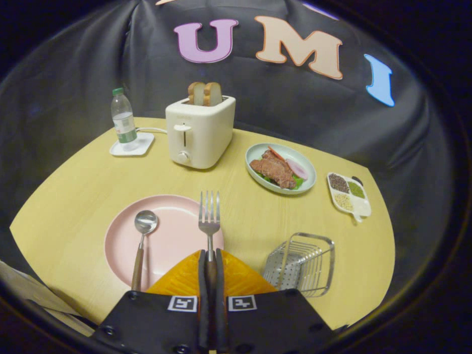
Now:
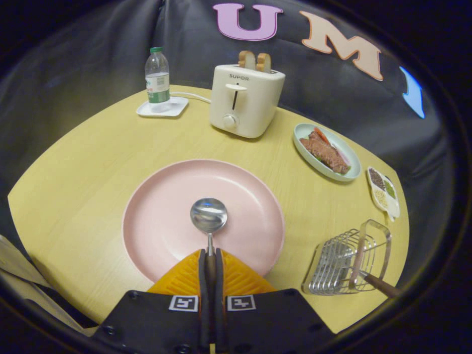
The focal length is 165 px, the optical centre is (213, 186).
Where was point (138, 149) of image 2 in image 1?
[113, 188]
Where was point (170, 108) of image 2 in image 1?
[139, 145]
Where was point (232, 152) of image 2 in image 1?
[189, 184]
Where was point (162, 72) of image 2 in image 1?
[126, 112]
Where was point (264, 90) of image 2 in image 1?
[208, 125]
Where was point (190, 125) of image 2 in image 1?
[156, 161]
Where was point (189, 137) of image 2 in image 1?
[153, 174]
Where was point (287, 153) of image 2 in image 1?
[240, 176]
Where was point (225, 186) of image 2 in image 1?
[181, 215]
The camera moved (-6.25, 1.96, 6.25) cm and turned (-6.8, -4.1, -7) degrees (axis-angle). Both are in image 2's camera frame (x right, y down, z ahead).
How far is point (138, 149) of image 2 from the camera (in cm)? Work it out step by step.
In image 1: (113, 188)
Lens distortion: too large to triangulate
Depth ≈ 30.3 cm
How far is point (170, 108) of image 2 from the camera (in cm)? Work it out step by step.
In image 1: (139, 145)
Lens distortion: too large to triangulate
Depth ≈ 40.8 cm
